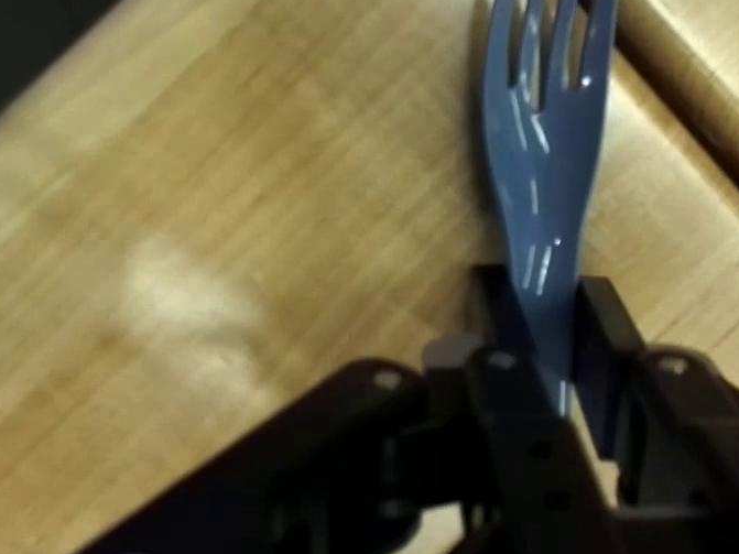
Q: Give the depth of the surface at (61, 482) relative to the camera.
A: 6.9 in.
Q: please estimate depth for the tabletop near (191, 216)
A: 6.7 in.
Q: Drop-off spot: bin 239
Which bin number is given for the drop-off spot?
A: The drop-off spot is bin 239.
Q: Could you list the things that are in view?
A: A blue-grey fork, a black gripper and a light wooden surface are in view.
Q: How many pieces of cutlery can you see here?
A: There is one piece of cutlery in view.
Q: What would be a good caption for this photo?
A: A black gripper holds a shiny fork above a pale wooden surface.
Q: Now find how far the tabletop near (191, 216) is from the blue fork near (545, 160).
A: 2.9 in.
